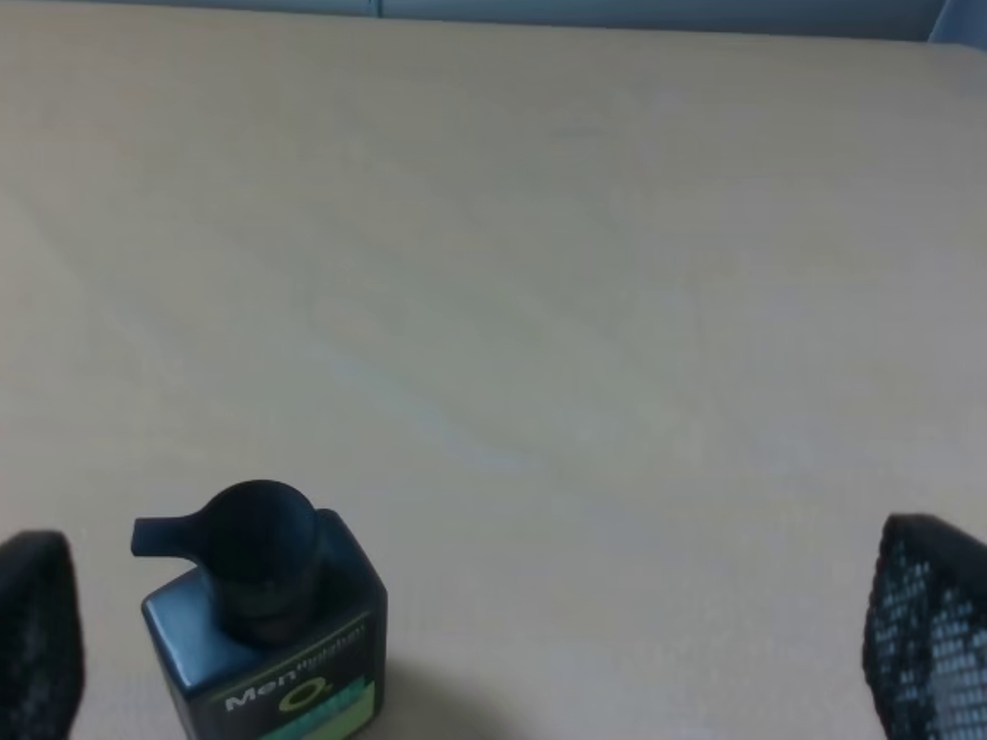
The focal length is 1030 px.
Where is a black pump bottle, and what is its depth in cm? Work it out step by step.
Position in the image: (266, 621)
Opposite edges: (159, 656), (378, 581)
Size in pixels = √((378 − 159)² + (656 − 581)²) = 231 px
Real size ≈ 6.3 cm
Depth = focal length × real size ÷ size in pixels = 1030 × 6.3 ÷ 231 = 28.1 cm
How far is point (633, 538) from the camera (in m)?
0.432
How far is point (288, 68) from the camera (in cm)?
62.8
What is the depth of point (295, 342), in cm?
49.0
